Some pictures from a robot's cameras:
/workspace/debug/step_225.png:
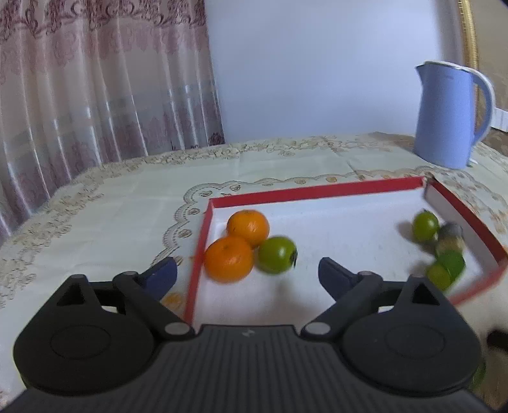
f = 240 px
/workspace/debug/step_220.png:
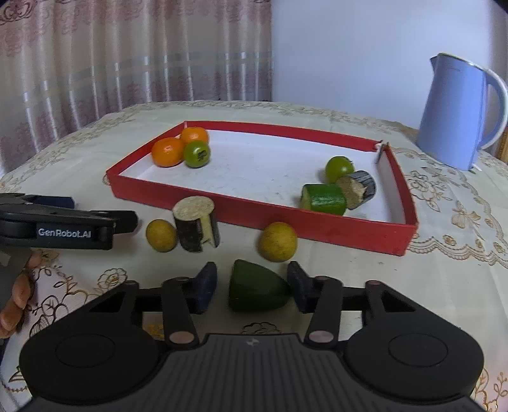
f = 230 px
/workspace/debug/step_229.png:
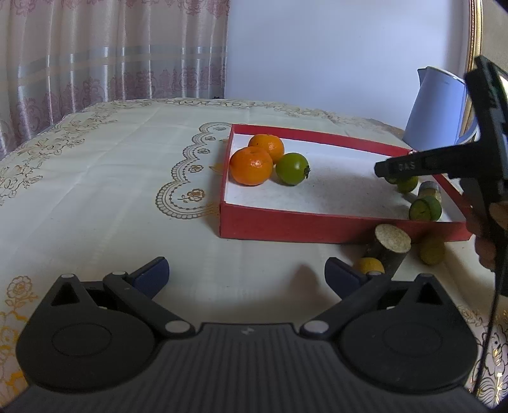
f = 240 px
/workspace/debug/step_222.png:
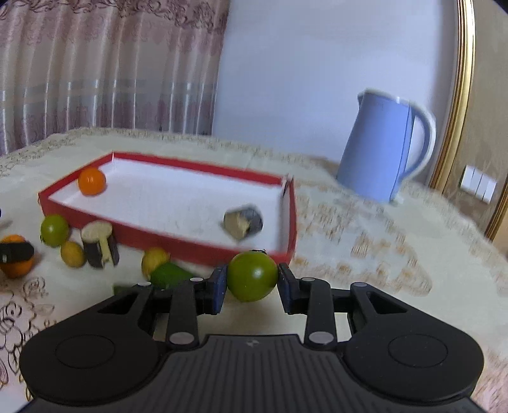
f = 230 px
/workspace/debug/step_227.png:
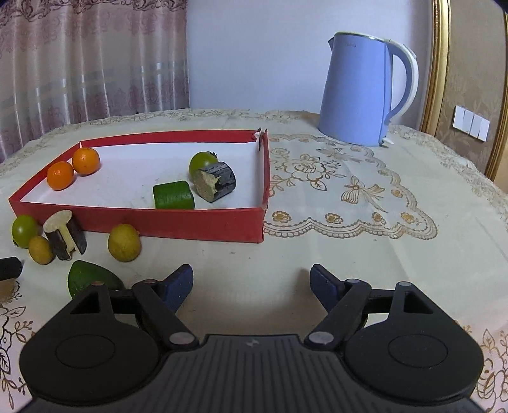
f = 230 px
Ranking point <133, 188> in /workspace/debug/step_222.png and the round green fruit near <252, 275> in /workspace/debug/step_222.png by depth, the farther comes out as point <133, 188> in /workspace/debug/step_222.png.
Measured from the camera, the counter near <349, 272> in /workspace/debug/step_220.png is 7 in away.
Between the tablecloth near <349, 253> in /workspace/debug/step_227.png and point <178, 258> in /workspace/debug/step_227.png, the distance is 5 in.
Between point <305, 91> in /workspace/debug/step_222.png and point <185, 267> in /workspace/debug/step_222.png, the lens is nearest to point <185, 267> in /workspace/debug/step_222.png.
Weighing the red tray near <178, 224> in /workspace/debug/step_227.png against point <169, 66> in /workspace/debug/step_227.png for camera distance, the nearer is the red tray near <178, 224> in /workspace/debug/step_227.png.
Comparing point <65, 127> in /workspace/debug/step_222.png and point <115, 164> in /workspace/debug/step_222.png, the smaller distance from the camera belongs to point <115, 164> in /workspace/debug/step_222.png.
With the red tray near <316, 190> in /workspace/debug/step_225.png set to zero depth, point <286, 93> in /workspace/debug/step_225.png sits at 30 in.
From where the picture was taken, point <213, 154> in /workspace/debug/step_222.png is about 21 in away.
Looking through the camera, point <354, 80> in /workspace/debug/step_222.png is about 35 in away.
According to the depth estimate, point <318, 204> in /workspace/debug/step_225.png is 11 in from the camera.
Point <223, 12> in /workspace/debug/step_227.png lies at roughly 35 in from the camera.
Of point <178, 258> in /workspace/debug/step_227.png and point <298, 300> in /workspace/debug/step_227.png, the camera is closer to point <298, 300> in /workspace/debug/step_227.png.
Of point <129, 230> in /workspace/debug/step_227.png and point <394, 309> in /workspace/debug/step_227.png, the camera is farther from point <129, 230> in /workspace/debug/step_227.png.
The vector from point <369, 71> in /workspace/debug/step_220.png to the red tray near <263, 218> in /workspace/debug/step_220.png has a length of 43 in.
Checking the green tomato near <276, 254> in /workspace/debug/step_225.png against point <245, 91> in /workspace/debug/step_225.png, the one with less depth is the green tomato near <276, 254> in /workspace/debug/step_225.png.
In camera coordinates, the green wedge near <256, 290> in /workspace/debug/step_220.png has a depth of 5 in.
